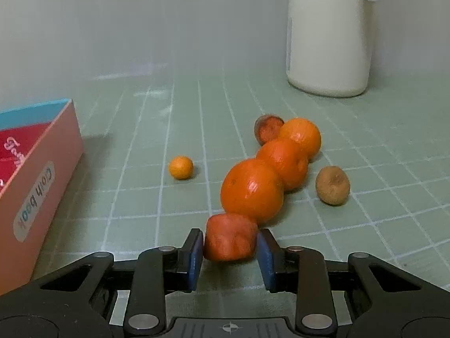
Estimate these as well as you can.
**Which direction, left or right from the camera's perspective, does the brown fruit at (333, 185) travel if someone pushes it directly away from the tiny orange at (180, 167)?
A: right
B: left**
A

**If the gripper ignored the item closer to the image's top edge, which of the small reddish-orange fruit at (231, 239) or the tiny orange at (180, 167) would it pick?
A: the small reddish-orange fruit
B: the tiny orange**
A

**Once the picture is rotated 180 degrees, which would have the smaller top-origin y pixel value, the small reddish-orange fruit at (231, 239) or the dark reddish fruit at (267, 128)?
A: the small reddish-orange fruit
B: the dark reddish fruit**
A

**After rotating the image 180 degrees, would the brown fruit at (333, 185) be shown lower than the dark reddish fruit at (267, 128)?
A: yes
B: no**
B

**If image x increased to the left instead, would the x of the brown fruit at (333, 185) minus the x of the small reddish-orange fruit at (231, 239) be positive or negative?
A: negative
B: positive**
A

